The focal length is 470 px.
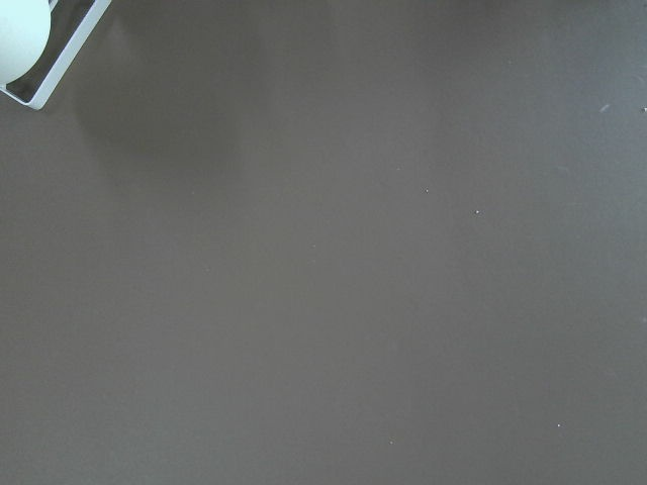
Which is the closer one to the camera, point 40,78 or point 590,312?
point 40,78

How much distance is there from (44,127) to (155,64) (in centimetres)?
9.4

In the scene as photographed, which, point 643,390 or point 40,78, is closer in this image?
point 40,78

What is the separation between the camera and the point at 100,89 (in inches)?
13.68

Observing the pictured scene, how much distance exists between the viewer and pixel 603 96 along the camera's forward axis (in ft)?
1.184

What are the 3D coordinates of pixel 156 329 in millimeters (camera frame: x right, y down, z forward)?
(-127, 64, 356)

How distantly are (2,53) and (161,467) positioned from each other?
0.300 m

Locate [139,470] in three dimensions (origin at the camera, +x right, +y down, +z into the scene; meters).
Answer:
(-0.142, 0.172, 0.359)

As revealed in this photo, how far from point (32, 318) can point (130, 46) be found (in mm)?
216

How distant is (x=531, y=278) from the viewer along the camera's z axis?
0.364 m

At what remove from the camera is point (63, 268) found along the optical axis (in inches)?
13.84

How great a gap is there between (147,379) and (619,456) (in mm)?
375

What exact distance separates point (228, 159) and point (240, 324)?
0.412ft

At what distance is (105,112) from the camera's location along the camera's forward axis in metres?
0.348

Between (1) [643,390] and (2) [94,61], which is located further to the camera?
(1) [643,390]

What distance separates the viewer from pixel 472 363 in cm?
36.5

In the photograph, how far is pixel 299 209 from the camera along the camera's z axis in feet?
1.168

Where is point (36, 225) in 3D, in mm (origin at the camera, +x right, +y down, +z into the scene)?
(-214, -15, 350)

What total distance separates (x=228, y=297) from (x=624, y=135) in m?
0.329

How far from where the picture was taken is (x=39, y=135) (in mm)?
347

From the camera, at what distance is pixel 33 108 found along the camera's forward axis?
34.6cm
